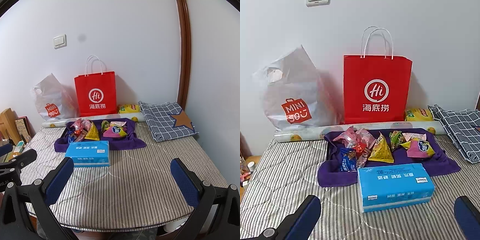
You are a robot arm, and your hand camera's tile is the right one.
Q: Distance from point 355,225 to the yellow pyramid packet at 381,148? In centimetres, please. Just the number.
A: 22.8
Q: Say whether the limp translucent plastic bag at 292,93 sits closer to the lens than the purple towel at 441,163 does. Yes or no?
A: no
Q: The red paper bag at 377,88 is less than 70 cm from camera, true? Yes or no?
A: yes
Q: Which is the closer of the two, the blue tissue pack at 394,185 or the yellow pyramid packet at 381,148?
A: blue tissue pack
